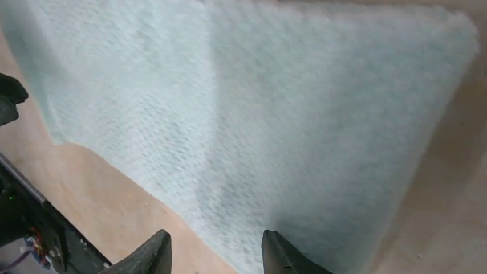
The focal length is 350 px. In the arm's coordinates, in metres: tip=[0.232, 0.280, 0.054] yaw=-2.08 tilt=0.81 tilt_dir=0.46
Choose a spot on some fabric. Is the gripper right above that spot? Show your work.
Fabric: at (261, 104)
Spot straight below the gripper: (247, 218)
Error right in the image ~ 0.007 m
Error up in the image ~ 0.055 m
Image right, in the arm's axes = (cos(yaw), sin(yaw)) = (cos(-2.08), sin(-2.08)) = (-0.487, -0.873)
Image up, in the arm's axes = (-sin(yaw), cos(yaw)) = (0.873, -0.487)
Move = error right * image right + error up * image up = 0.007 * (-0.487, -0.873) + 0.055 * (0.873, -0.487) = (0.045, -0.033) m
Target = tip + move = (0.232, 0.280) + (0.045, -0.033) = (0.277, 0.247) m
Distance to move = sqrt(0.045**2 + (-0.033)**2) = 0.056 m
Lined up (within 0.02 m)? 0.056 >= 0.02, so no
